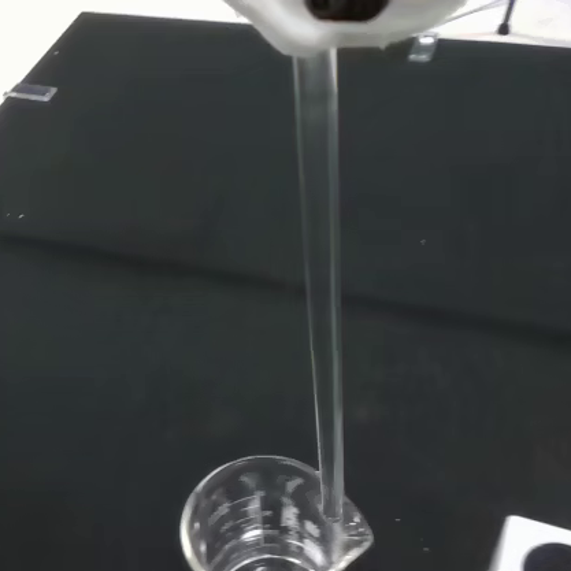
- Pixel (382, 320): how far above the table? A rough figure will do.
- 0 centimeters
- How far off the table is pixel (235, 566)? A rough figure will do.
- 3 centimeters
